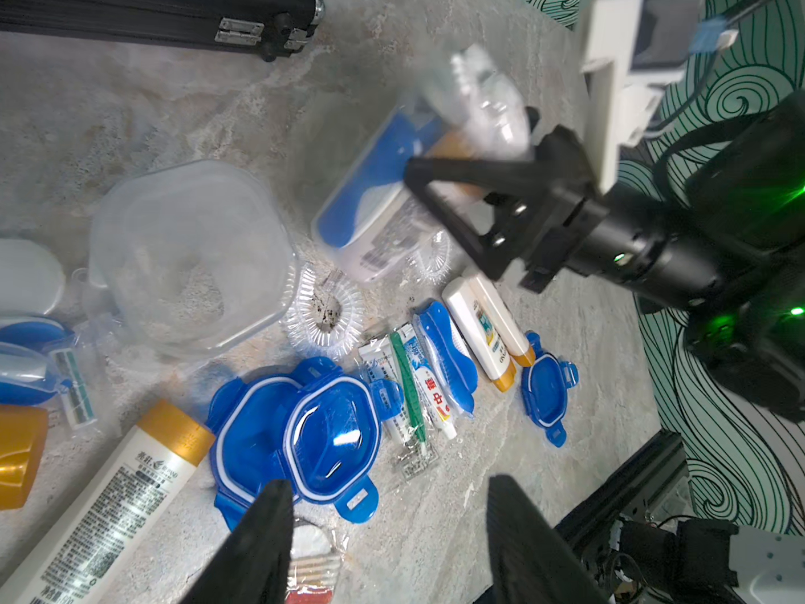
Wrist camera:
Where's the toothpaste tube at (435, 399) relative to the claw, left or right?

Right

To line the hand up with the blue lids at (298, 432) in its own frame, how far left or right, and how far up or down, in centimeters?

Left: 6.5 cm, down: 13.4 cm

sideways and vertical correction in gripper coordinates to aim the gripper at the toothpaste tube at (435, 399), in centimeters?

Right: 4.4 cm, down: 17.3 cm

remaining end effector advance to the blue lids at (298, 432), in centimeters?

Around 13.6 cm

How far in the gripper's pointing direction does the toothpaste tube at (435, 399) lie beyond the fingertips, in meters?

Around 0.205 m

